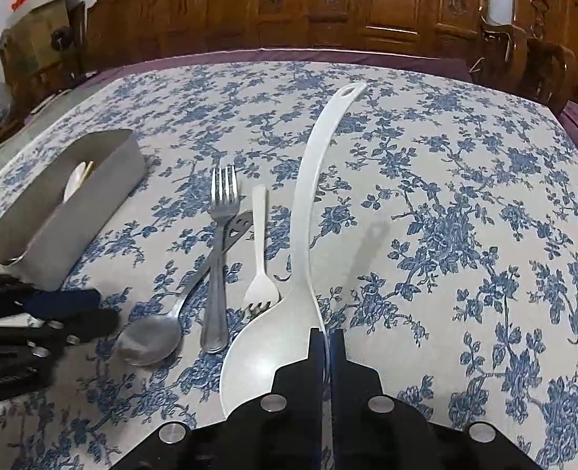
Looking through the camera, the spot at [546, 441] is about 11.9cm away.
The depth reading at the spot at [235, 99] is 48.6cm.
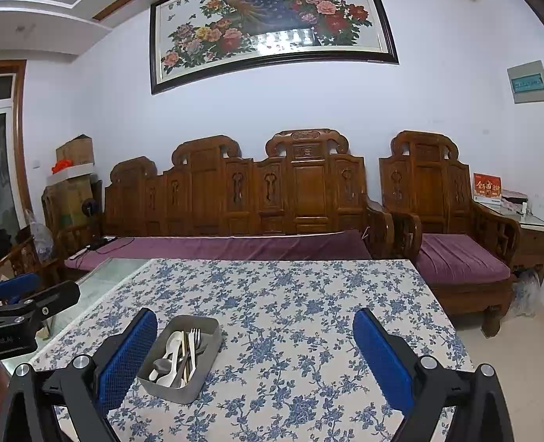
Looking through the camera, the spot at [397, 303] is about 57.2cm away.
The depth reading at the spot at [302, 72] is 137.1cm.
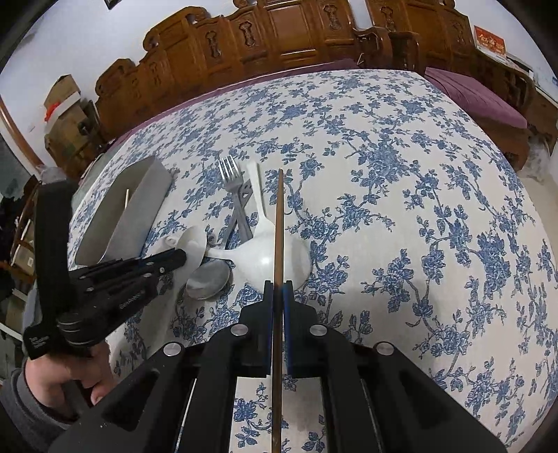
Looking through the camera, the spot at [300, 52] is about 84.7cm away.
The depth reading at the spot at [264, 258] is 17.9cm.
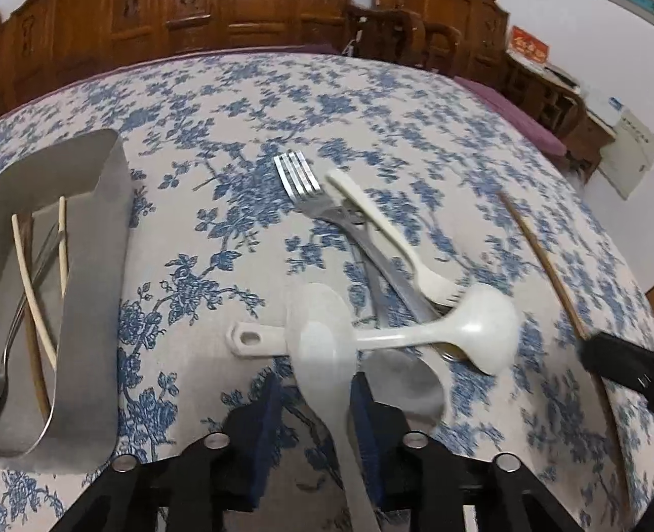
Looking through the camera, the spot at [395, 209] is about 22.7cm away.
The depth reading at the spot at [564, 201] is 33.0cm.
